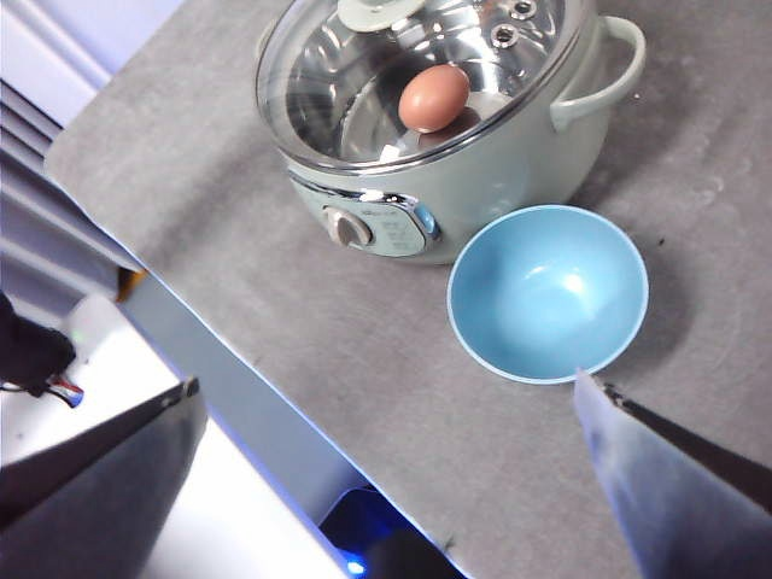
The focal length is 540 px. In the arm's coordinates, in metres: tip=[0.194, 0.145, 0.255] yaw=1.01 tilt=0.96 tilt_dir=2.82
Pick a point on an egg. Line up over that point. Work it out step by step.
Egg: at (433, 98)
Going straight down, the gripper lands at: (524, 531)
Error right in the image ≈ -0.020 m
Error up in the image ≈ 0.284 m
Image right, in the arm's axes = (cos(yaw), sin(yaw)) = (cos(1.01), sin(1.01)) = (0.532, 0.847)
Image up, in the arm's axes = (-sin(yaw), cos(yaw)) = (-0.847, 0.532)
Move = error right * image right + error up * image up = -0.020 * (0.532, 0.847) + 0.284 * (-0.847, 0.532) = (-0.251, 0.134) m
Target = tip + move = (0.194, 0.145) + (-0.251, 0.134) = (-0.057, 0.279) m
Length of the move = sqrt((-0.251)^2 + 0.134^2) = 0.285 m
Lined up to begin with (within 0.02 m)? 0.285 >= 0.02, so no
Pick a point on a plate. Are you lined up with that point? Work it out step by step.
Plate: at (549, 293)
Going straight down, the gripper lands at: (524, 531)
Error right in the image ≈ 0.038 m
Error up in the image ≈ 0.152 m
Image right, in the arm's axes = (cos(yaw), sin(yaw)) = (cos(1.01), sin(1.01)) = (0.532, 0.847)
Image up, in the arm's axes = (-sin(yaw), cos(yaw)) = (-0.847, 0.532)
Move = error right * image right + error up * image up = 0.038 * (0.532, 0.847) + 0.152 * (-0.847, 0.532) = (-0.109, 0.113) m
Target = tip + move = (0.194, 0.145) + (-0.109, 0.113) = (0.085, 0.258) m
Length of the move = sqrt((-0.109)^2 + 0.113^2) = 0.157 m
Lined up (within 0.02 m)? 0.157 >= 0.02, so no
